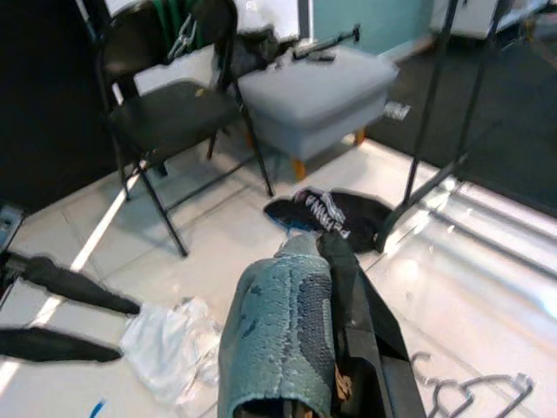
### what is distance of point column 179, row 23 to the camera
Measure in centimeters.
84.9 centimeters

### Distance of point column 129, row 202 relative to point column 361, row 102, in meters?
0.951 meters

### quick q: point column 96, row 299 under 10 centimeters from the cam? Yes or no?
no

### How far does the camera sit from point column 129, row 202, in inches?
54.2 inches

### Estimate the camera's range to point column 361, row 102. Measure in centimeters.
122.7 centimeters

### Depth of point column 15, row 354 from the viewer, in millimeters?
220 millimeters

